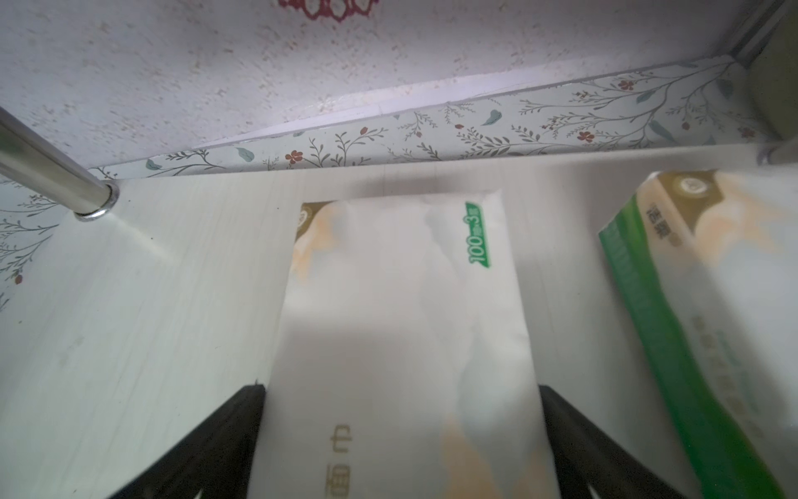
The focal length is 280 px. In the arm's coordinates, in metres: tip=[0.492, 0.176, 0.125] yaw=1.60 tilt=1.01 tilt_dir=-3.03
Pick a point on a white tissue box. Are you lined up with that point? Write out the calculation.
White tissue box: at (400, 302)
Where the gripper would land if lowered straight down: (407, 409)
Gap right in the image ≈ 0.003 m
Gap up in the image ≈ 0.028 m
Image right, in the arm's axes = (cos(yaw), sin(yaw)) = (cos(1.60), sin(1.60)) = (-0.029, 1.000)
Image up, in the arm's axes = (-sin(yaw), cos(yaw)) = (-1.000, -0.029)
Move = gap right · image right + gap up · image up = 0.003 · (-0.029, 1.000) + 0.028 · (-1.000, -0.029) = (-0.028, 0.002) m
New position = tip + move = (0.492, 0.176) + (-0.028, 0.002) = (0.464, 0.178) m
Distance to move = √((-0.028)² + 0.002²) = 0.028 m
Lined up (within 0.02 m)? 0.028 ≥ 0.02, so no
